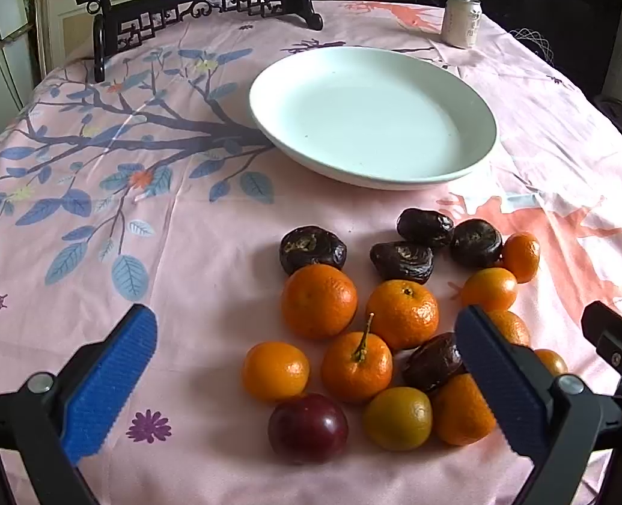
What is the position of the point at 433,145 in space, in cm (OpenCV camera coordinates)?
(12.3, -10.4, 34.2)

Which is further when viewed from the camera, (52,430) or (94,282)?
(94,282)

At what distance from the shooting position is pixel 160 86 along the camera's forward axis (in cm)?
41.9

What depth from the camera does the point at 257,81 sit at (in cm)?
35.4

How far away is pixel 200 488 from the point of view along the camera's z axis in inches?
6.26

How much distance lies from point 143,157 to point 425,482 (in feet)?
1.163

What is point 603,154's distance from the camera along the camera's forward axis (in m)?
0.344

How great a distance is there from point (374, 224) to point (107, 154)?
27.9 cm

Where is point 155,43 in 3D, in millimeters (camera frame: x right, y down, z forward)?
(-262, -341, 503)

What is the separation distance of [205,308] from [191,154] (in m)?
0.168

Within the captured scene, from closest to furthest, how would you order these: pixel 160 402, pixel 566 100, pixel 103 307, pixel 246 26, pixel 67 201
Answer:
pixel 160 402 → pixel 103 307 → pixel 67 201 → pixel 566 100 → pixel 246 26

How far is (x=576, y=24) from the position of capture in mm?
966

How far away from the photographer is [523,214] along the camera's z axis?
0.294 metres

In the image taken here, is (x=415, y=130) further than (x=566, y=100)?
No

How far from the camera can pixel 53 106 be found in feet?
1.315

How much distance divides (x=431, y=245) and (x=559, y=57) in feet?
4.744

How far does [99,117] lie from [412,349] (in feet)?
1.396

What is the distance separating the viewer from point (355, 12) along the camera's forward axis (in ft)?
1.999

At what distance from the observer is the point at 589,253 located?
264 mm

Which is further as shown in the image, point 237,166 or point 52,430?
point 237,166

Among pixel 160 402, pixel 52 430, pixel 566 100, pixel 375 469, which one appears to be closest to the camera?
pixel 52 430

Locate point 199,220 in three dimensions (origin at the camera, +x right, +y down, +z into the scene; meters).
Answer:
(-0.088, -0.024, 0.283)

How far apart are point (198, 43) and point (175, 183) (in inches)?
13.23
